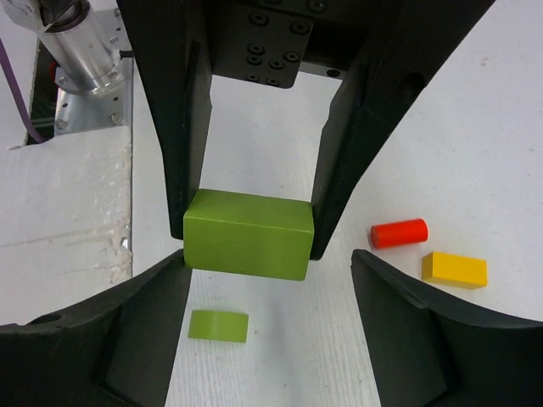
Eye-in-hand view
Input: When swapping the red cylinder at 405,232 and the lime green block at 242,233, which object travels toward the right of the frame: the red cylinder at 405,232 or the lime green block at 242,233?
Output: the lime green block
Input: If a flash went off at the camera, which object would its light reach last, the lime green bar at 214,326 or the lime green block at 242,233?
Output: the lime green bar
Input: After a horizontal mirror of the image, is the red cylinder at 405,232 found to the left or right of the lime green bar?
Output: left
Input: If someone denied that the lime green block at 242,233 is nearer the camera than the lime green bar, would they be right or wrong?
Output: wrong
